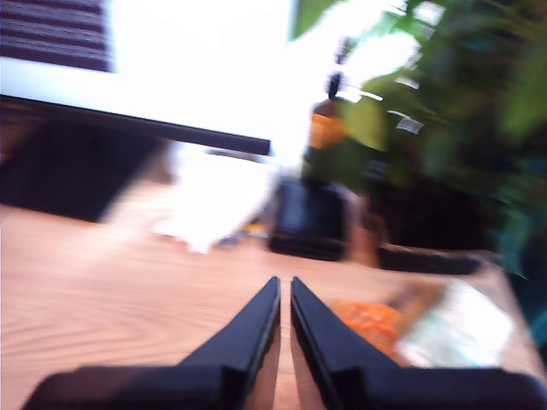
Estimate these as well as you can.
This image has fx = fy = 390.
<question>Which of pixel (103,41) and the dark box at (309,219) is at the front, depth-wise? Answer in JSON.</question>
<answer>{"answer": "pixel (103,41)"}</answer>
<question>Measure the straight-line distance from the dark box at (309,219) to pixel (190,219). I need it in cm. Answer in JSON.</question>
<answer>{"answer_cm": 13.6}</answer>
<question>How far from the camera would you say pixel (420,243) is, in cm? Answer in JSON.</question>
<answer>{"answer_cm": 42.4}</answer>
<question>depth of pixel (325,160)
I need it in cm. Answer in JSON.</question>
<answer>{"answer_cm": 46.9}</answer>
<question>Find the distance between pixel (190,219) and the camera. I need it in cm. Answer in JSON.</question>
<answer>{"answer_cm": 44.2}</answer>
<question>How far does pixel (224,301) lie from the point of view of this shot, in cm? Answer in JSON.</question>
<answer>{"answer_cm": 38.5}</answer>
